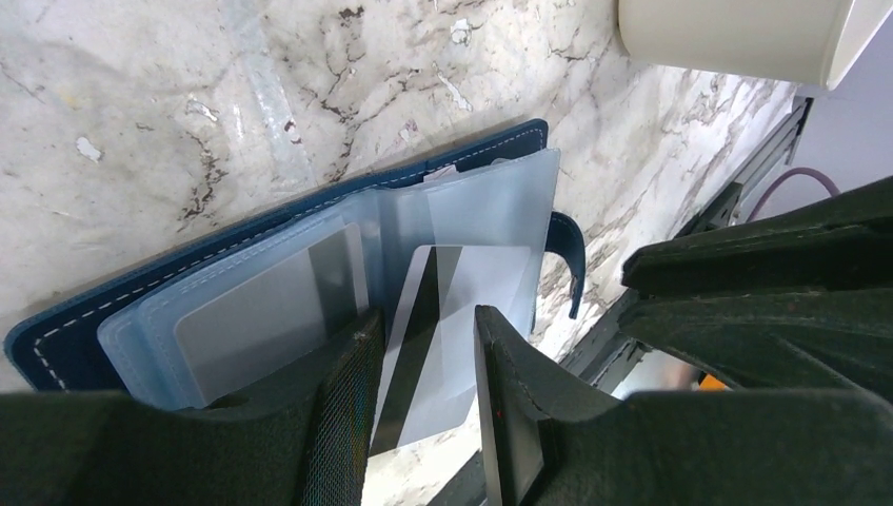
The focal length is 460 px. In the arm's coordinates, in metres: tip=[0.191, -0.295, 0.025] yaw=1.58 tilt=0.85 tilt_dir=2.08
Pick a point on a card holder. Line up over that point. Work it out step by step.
Card holder: pixel (54, 350)
Spot straight below the gripper: (426, 314)
Error right in the image ≈ -0.087 m
Error up in the image ≈ 0.031 m (measured in the arm's xy plane; from this camera angle, the point appears below the landing spot)
Image right, in the arm's axes = (cos(yaw), sin(yaw)) = (cos(1.58), sin(1.58)) = (-0.009, 1.000)
Image up, in the arm's axes = (-sin(yaw), cos(yaw)) = (-1.000, -0.009)
Move = error right · image right + error up · image up = -0.087 · (-0.009, 1.000) + 0.031 · (-1.000, -0.009) = (-0.030, -0.087) m
New position = tip + move = (0.191, -0.295) + (-0.030, -0.087) = (0.161, -0.382) m
Distance to move = √((-0.030)² + (-0.087)²) = 0.092 m
Lined up to begin with (within 0.02 m)? 0.092 ≥ 0.02, so no
